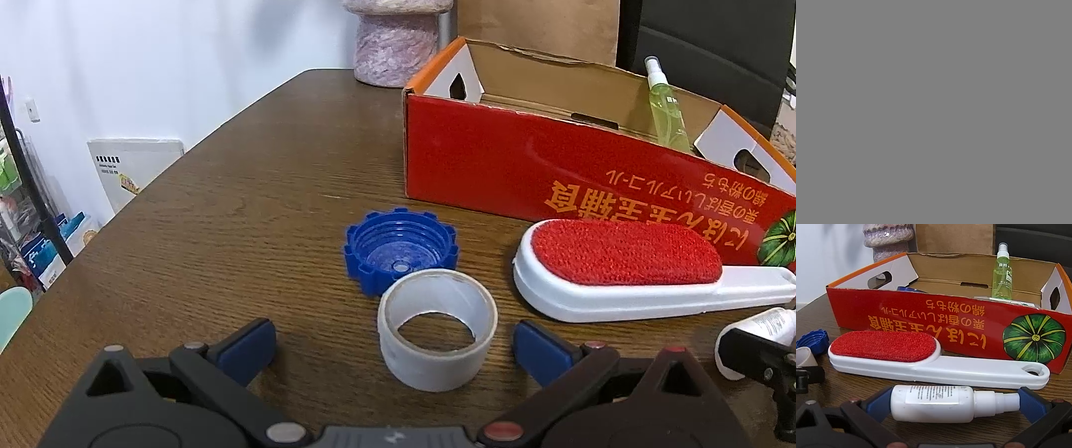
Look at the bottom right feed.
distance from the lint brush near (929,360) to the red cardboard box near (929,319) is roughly 0.048 m
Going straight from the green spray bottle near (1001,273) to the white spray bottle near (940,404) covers 0.253 m.
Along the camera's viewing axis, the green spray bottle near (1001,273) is 0.301 m out.
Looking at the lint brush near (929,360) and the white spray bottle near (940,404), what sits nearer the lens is the white spray bottle.
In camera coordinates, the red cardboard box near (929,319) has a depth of 0.210 m.
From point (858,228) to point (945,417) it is 0.685 m.
